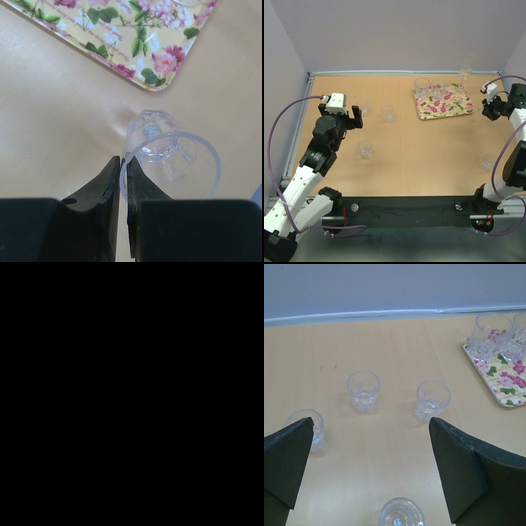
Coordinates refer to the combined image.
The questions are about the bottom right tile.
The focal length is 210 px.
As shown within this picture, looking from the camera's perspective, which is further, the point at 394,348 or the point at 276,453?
the point at 394,348

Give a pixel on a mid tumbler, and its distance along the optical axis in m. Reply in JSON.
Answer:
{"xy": [433, 400], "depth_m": 0.459}

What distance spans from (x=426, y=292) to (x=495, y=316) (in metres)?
0.200

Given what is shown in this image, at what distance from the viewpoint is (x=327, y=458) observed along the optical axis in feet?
1.266

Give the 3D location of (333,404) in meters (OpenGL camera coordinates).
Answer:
(-0.132, -0.019, -0.448)

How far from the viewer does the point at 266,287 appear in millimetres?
507

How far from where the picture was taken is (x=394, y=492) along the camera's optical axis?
369mm

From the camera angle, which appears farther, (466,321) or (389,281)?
(466,321)

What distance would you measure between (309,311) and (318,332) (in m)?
0.083

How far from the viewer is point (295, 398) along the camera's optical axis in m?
0.445

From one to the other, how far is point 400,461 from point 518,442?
9.72 inches

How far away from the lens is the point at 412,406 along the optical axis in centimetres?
46.6

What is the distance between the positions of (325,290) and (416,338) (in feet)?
0.885

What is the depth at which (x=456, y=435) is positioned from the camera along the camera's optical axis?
4.19 inches

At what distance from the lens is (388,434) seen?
1.393 ft

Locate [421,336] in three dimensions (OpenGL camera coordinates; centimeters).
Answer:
(6.9, 15.6, -58.4)

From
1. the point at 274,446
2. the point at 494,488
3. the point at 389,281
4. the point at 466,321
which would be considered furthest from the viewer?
the point at 466,321

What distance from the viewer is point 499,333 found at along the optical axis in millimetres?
523

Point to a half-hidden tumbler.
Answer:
(303, 416)
